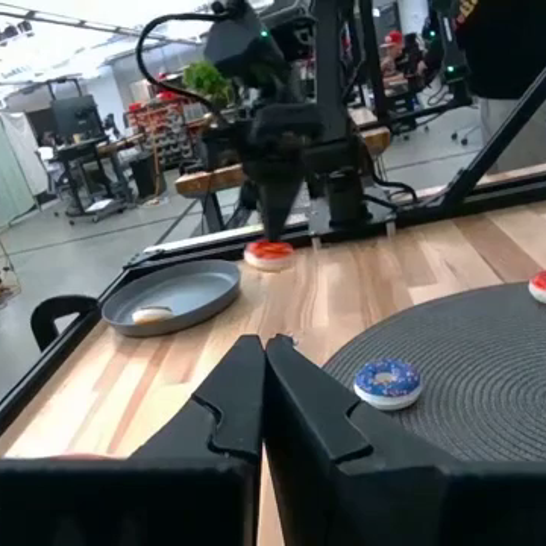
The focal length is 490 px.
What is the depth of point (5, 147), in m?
4.89
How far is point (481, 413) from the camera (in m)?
0.34
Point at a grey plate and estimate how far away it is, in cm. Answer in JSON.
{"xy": [194, 287], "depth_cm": 73.1}
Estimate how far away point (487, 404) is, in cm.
35.2
